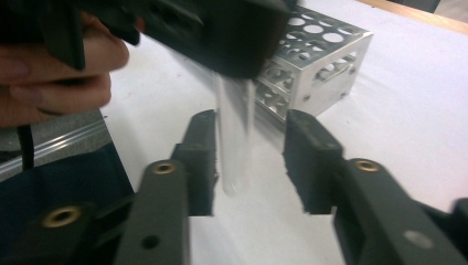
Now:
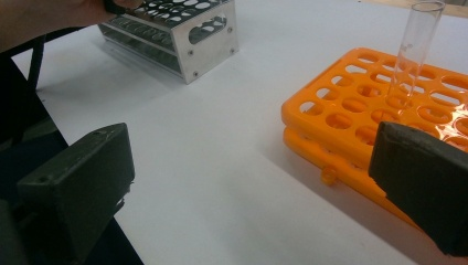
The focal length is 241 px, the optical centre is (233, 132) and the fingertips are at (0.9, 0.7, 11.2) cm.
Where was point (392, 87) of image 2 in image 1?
out of view
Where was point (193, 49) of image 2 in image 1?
[311, 93]
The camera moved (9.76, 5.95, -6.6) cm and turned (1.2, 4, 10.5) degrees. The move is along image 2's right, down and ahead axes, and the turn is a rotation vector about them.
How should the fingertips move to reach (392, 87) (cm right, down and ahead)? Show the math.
Same point in image 1: out of view, so can't triangulate
Depth ≈ 17.2 cm
Right of the camera ≈ 11.5 cm
Down from the camera ≈ -3.2 cm
From the fingertips = (right, down, depth) - fingertips = (11.5, -3.2, 17.2) - (0.9, 0.7, 11.2) = (10.6, -3.9, 6.0) cm
If I closed now, would that point be between the fingertips? no
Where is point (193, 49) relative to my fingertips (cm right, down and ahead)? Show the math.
Same point in image 1: (311, 93)
Lens distortion: small
With the camera's turn undone = (311, 93) rotated by (-1.2, -4, -10.5) degrees = (285, 87)
Parallax in x = 285 - 193 = 92 px
Pixels from centre = 285 - 233 = 52 px
Depth = (focal length · move right - pixels from centre · move ahead) / parallax = (241 · 9.76 - 52 · (-6.6)) / 92 = (2352.16 - (-343.2)) / 92 = 2695.36 / 92 = 29.3 cm
Right of the camera = (x - centre x) · depth / focal length = (193 - 233) · 29.3 / 241 = -4.9 cm
Down from the camera = (y - centre y) · depth / focal length = (49 - 132) · 29.3 / 241 = -10.1 cm
From the fingertips = (right, down, depth) - fingertips = (-4.9, -10.1, 29.3) - (0.9, 0.7, 11.2) = (-5.8, -10.8, 18.1) cm
If I closed now, would that point be between the fingertips? no
